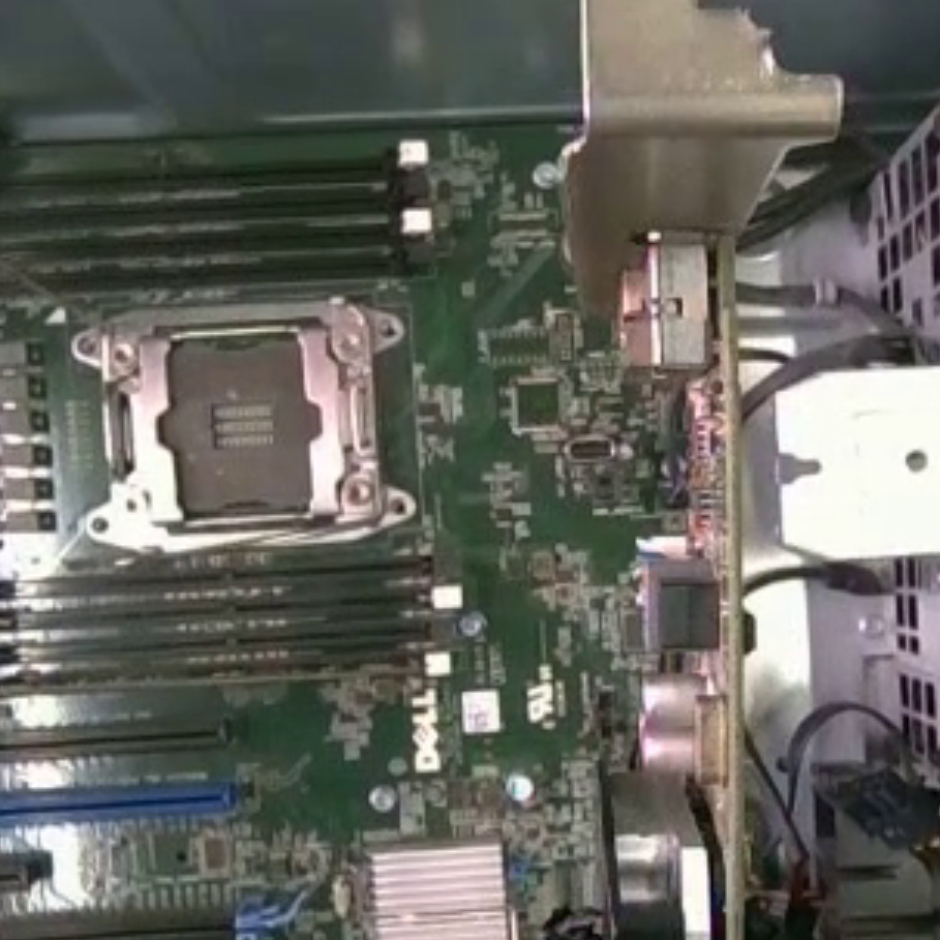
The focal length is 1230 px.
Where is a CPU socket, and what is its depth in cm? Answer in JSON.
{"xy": [243, 404], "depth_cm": 38.1}
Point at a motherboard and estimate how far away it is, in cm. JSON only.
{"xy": [228, 488], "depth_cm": 38.2}
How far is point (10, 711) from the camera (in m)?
0.382
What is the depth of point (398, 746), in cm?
39.0
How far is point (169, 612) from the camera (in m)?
0.383
